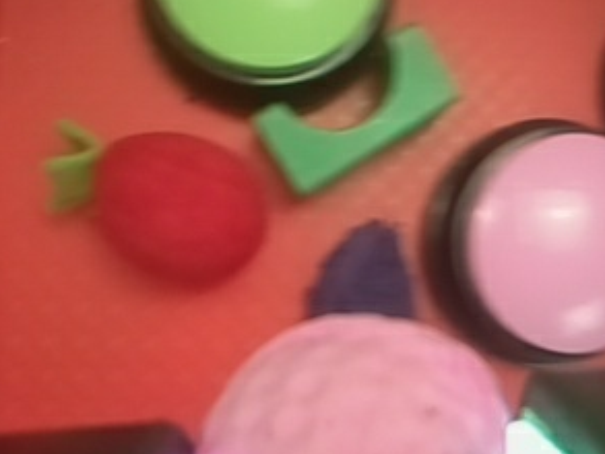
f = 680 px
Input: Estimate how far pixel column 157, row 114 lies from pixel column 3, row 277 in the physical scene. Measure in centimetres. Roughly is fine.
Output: It's about 8 centimetres.
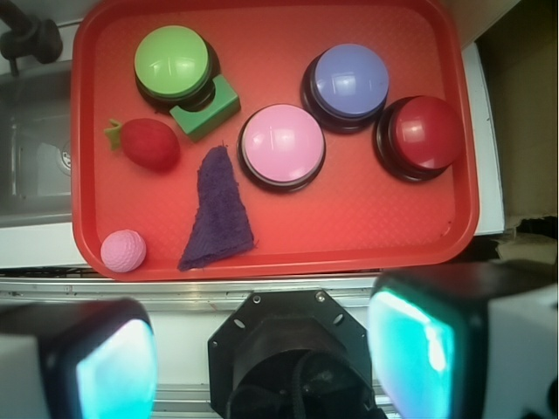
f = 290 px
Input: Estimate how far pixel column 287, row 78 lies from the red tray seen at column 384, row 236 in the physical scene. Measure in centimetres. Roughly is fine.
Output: It's about 19 centimetres.
